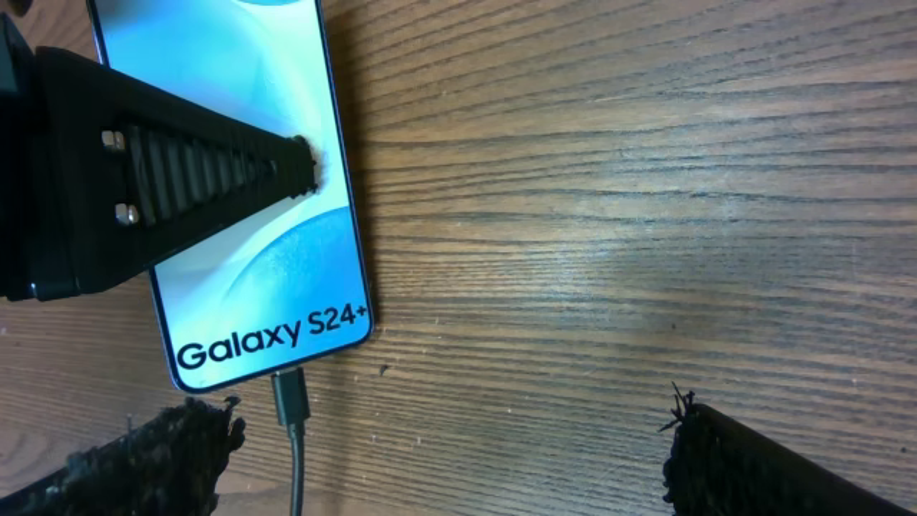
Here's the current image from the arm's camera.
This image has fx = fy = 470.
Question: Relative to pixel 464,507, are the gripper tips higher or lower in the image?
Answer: higher

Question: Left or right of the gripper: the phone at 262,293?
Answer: left

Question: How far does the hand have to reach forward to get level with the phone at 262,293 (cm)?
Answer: 8.0

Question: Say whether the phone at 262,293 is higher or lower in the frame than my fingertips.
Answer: higher

